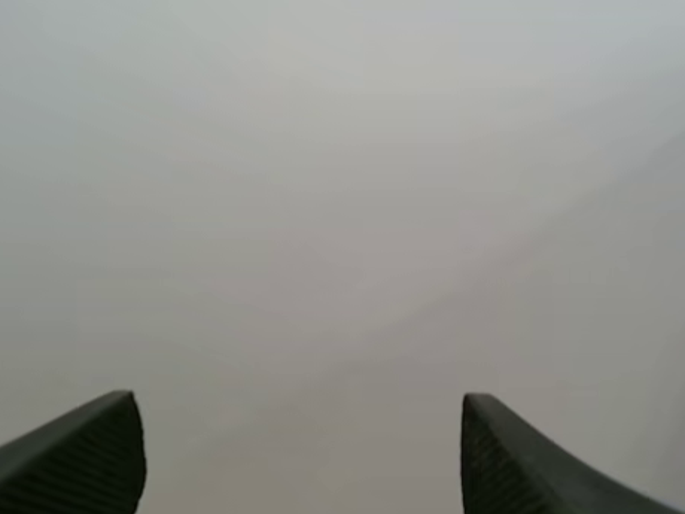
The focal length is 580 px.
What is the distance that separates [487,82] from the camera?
1.373 feet

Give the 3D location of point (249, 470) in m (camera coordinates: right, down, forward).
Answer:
(-0.068, 0.156, 0.424)

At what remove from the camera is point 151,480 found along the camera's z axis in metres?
0.421

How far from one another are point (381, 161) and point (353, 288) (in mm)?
93

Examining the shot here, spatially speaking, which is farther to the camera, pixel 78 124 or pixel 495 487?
pixel 78 124

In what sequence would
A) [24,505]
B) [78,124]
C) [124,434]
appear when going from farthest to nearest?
[78,124] > [124,434] > [24,505]

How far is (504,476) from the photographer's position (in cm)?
8.8

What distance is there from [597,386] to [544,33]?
0.269 metres

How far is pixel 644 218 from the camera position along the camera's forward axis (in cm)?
42.2

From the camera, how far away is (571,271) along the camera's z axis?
422 mm

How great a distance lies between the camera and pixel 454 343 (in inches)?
16.63

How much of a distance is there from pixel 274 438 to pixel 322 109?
241 mm

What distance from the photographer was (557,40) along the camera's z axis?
42.1cm

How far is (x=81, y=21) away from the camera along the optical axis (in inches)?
16.04

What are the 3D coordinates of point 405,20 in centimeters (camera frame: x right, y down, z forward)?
(4.6, -17.2, 41.7)

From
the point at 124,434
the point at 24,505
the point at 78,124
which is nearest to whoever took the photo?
the point at 24,505

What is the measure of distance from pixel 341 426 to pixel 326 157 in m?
0.197

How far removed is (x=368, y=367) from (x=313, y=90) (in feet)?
0.668

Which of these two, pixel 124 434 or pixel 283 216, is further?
pixel 283 216

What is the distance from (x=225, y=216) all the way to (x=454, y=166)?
0.168 metres

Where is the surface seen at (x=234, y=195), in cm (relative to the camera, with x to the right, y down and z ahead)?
(-7.6, -4.3, 41.2)

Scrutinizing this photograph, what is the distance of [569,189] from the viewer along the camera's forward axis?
1.378 ft
